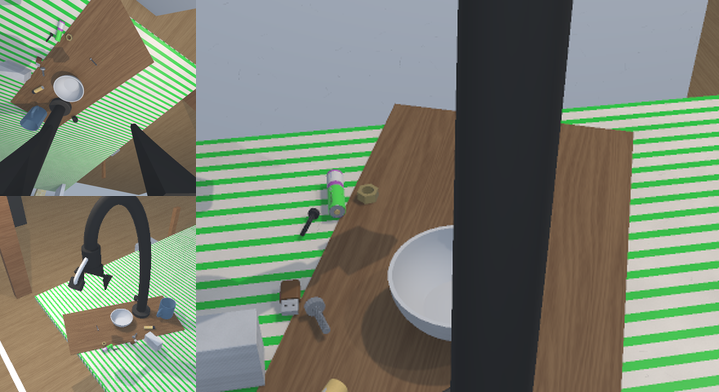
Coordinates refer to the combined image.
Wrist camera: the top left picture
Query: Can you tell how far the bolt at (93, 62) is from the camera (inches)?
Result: 12.7 in
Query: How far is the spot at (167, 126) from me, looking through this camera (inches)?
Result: 71.6 in
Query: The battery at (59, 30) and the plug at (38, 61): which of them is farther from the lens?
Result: The plug
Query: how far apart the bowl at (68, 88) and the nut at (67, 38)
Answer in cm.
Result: 16.6 cm
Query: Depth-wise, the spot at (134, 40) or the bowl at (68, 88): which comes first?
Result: The spot at (134, 40)
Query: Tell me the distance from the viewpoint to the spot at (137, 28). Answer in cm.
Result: 27.2 cm
